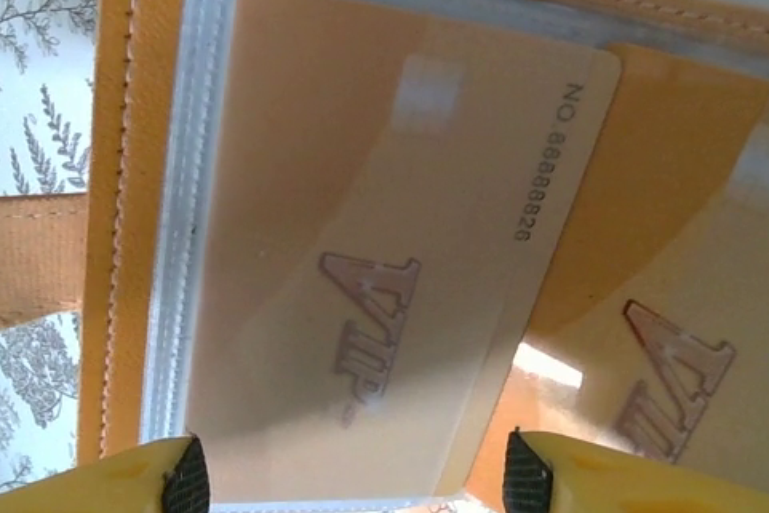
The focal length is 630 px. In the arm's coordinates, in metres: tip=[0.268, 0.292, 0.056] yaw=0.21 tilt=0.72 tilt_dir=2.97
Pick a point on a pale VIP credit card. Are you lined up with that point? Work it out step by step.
Pale VIP credit card: at (378, 243)
Where the gripper would land if it went straight down: (422, 415)
Error right in the image ~ 0.001 m
Error up in the image ~ 0.033 m
Image right, in the arm's axes = (cos(yaw), sin(yaw)) = (cos(0.21), sin(0.21)) = (0.978, 0.208)
Image up, in the arm's axes = (-sin(yaw), cos(yaw)) = (-0.208, 0.978)
Move = error right * image right + error up * image up = 0.001 * (0.978, 0.208) + 0.033 * (-0.208, 0.978) = (-0.006, 0.032) m
Goal = tip + move = (0.268, 0.292) + (-0.006, 0.032) = (0.262, 0.324) m
Length of the move = sqrt((-0.006)**2 + 0.032**2) = 0.033 m
Lined up (within 0.02 m)? 0.033 >= 0.02, so no
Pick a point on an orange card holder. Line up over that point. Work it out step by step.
Orange card holder: at (133, 82)
Where the gripper would land if it went straight down: (422, 415)
Error right in the image ~ -0.017 m
Error up in the image ~ 0.056 m
Image right, in the arm's axes = (cos(yaw), sin(yaw)) = (cos(0.21), sin(0.21)) = (0.978, 0.208)
Image up, in the arm's axes = (-sin(yaw), cos(yaw)) = (-0.208, 0.978)
Move = error right * image right + error up * image up = -0.017 * (0.978, 0.208) + 0.056 * (-0.208, 0.978) = (-0.028, 0.051) m
Goal = tip + move = (0.268, 0.292) + (-0.028, 0.051) = (0.240, 0.343) m
Length of the move = sqrt((-0.028)**2 + 0.051**2) = 0.058 m
Already lined up (within 0.02 m)? 0.058 >= 0.02, so no
